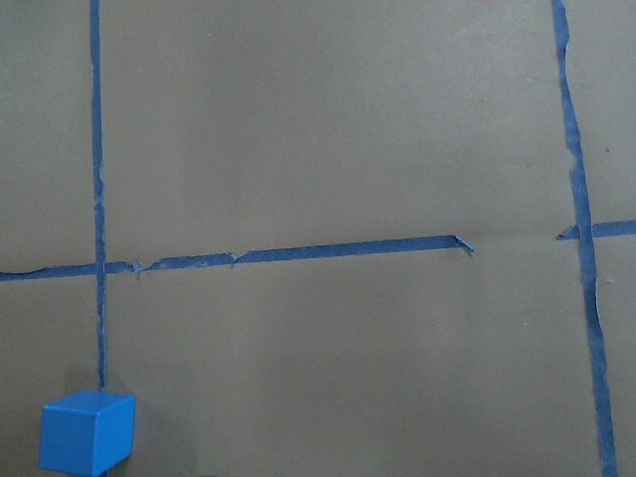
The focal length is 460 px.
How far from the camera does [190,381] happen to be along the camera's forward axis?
0.381 m

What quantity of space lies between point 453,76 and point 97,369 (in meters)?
0.385

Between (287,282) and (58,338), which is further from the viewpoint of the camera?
(58,338)

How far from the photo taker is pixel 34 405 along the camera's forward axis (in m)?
0.410

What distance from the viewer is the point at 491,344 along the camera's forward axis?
1.104 feet

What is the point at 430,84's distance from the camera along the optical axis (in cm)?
36.1

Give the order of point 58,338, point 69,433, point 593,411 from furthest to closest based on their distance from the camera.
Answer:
1. point 58,338
2. point 69,433
3. point 593,411

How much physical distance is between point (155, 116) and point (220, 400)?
0.251m

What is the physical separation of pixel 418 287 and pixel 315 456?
153mm

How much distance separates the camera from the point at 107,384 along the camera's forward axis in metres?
0.397

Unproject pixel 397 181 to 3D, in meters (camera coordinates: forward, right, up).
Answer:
(0.360, 0.062, 0.044)

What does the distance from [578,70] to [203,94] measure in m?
0.300

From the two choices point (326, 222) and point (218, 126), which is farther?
point (218, 126)

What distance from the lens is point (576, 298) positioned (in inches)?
12.89

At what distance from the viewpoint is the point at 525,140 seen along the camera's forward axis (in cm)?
34.3

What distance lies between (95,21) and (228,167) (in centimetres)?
19.9

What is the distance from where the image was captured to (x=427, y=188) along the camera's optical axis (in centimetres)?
35.5

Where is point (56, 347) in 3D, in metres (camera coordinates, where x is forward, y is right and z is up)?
(0.410, -0.235, -0.099)

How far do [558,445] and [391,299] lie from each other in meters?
0.153

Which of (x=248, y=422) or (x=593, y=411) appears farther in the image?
(x=248, y=422)

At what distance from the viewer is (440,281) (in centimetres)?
34.7

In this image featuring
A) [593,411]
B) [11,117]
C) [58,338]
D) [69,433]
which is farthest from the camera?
[11,117]

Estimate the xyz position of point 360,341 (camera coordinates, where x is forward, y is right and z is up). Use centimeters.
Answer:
(35.6, 3.2, -8.1)
